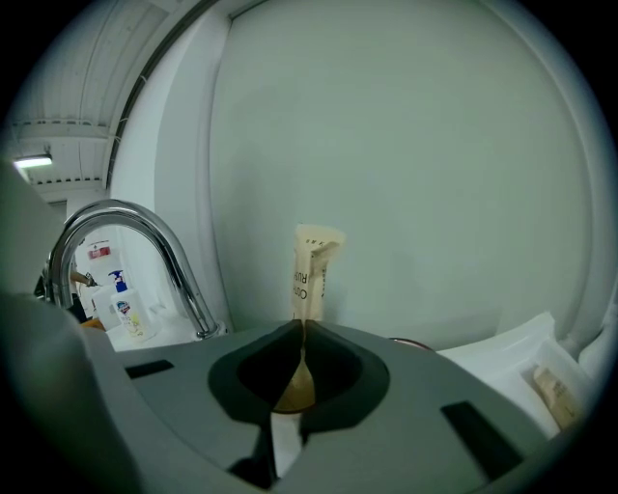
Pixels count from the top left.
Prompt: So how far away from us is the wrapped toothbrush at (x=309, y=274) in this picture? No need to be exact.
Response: The wrapped toothbrush at (x=309, y=274) sits 11 centimeters from the camera.

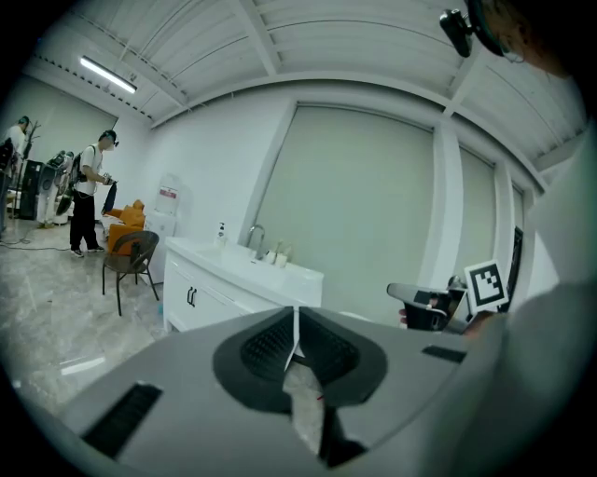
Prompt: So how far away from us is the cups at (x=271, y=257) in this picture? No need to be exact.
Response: The cups at (x=271, y=257) sits 100 centimeters from the camera.

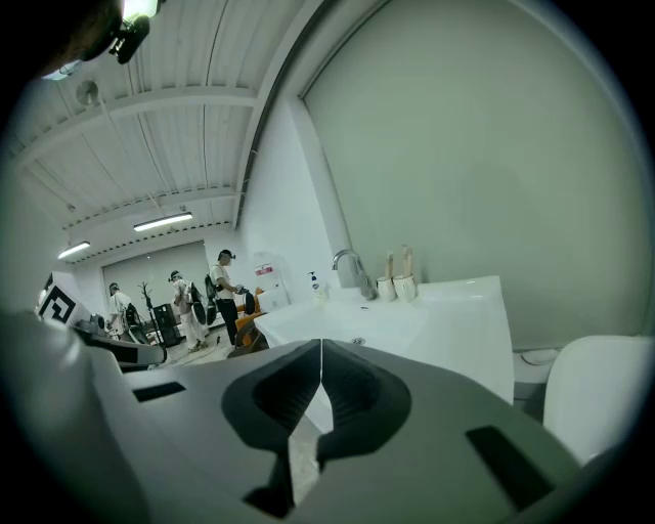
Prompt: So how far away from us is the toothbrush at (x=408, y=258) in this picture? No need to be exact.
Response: The toothbrush at (x=408, y=258) sits 56 centimeters from the camera.

